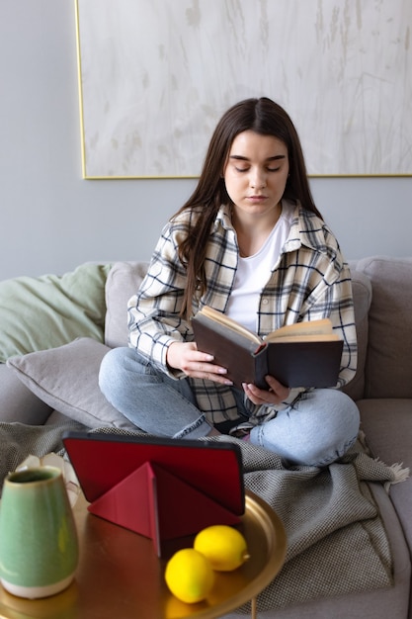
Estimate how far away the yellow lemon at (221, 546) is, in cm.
76.0
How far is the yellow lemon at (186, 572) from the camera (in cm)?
70.7
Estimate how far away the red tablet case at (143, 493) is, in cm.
79.9
